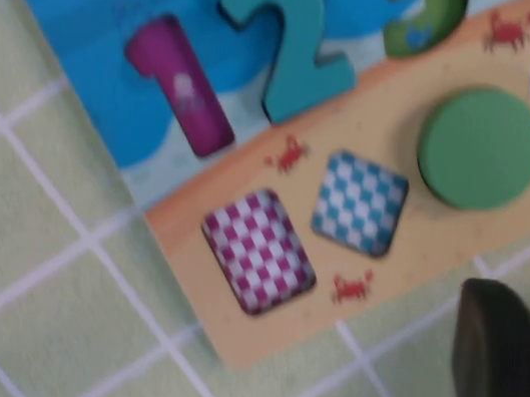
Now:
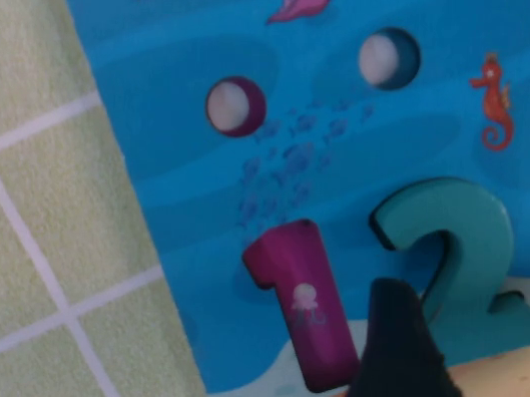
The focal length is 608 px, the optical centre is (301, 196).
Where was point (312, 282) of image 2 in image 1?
[185, 70]
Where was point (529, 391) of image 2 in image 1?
[366, 131]
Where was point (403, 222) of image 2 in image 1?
[240, 2]
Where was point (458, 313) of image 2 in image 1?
[294, 69]
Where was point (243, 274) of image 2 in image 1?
[127, 66]
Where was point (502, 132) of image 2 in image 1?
out of view
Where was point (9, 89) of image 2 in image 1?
out of view
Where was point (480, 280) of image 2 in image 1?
[307, 41]
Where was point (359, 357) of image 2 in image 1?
[230, 122]
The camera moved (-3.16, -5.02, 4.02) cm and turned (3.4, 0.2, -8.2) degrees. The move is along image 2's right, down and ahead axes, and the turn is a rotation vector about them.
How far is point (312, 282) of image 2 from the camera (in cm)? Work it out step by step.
In image 1: (185, 70)
Lens distortion: small
Without the rotation = (185, 70) rotated by (-3.4, -0.2, 8.2) degrees = (201, 92)
Shift in y = 92 − 282 = -190 px
Pixels from centre = 92 − 196 = -104 px
Depth = (focal length × move down − pixels from centre × move ahead) / shift = (608 × (-5.02) − (-104) × 4.02) / (-190) = (-3052.16 − (-418.08)) / (-190) = -2634.08 / (-190) = 13.9 cm
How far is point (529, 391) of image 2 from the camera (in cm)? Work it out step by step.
In image 1: (366, 131)
Lens distortion: small
Without the rotation = (366, 131) rotated by (-3.4, -0.2, 8.2) degrees = (370, 177)
Shift in y = 177 − 391 = -214 px
Pixels from centre = 177 − 196 = -19 px
Depth = (focal length × move down − pixels from centre × move ahead) / shift = (608 × (-5.02) − (-19) × 4.02) / (-214) = (-3052.16 − (-76.38)) / (-214) = -2975.78 / (-214) = 13.9 cm
